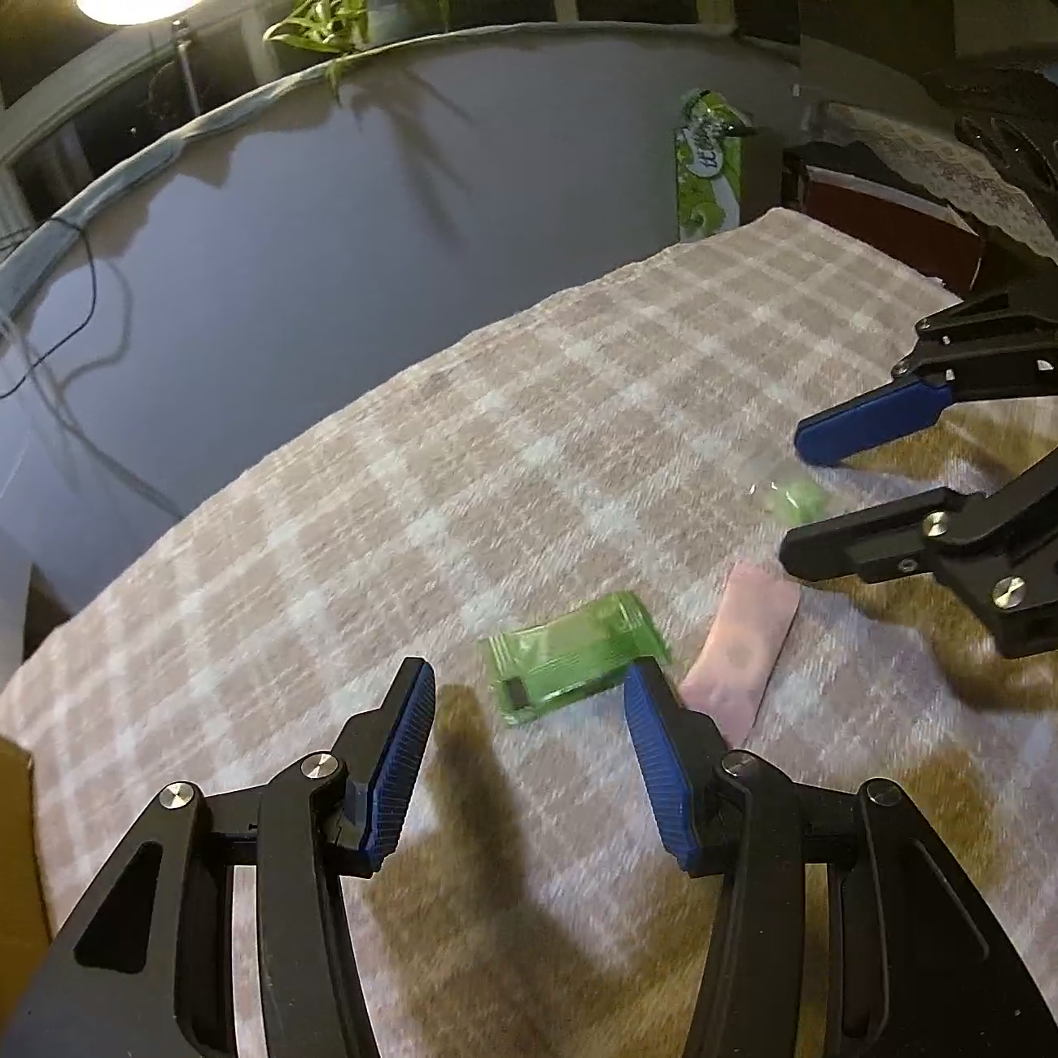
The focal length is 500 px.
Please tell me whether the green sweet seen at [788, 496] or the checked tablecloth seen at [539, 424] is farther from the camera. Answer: The farther one is the checked tablecloth.
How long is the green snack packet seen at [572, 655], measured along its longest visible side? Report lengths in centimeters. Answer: Estimated 5 cm.
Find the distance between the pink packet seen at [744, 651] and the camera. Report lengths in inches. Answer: The pink packet seen at [744, 651] sits about 5 in away.
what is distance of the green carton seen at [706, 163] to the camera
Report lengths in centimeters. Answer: About 57 cm from the camera.
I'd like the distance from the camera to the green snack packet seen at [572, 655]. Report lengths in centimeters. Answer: Estimated at 13 cm.
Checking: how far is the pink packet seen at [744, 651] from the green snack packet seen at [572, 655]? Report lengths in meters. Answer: The distance is about 0.05 m.
